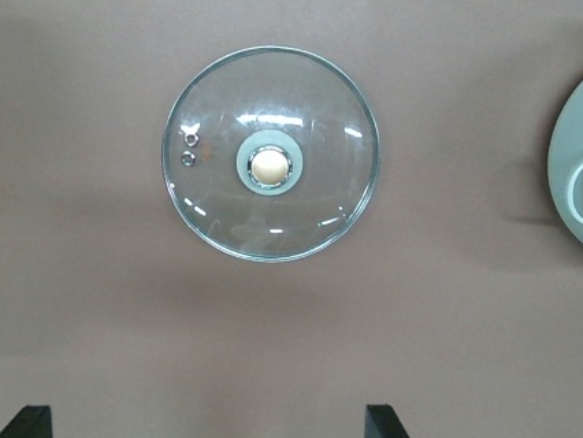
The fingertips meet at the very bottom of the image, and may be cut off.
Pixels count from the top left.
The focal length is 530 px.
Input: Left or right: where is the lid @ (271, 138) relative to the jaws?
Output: right
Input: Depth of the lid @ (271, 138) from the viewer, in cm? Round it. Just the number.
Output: 57
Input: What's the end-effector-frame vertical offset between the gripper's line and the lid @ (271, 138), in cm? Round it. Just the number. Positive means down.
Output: -11
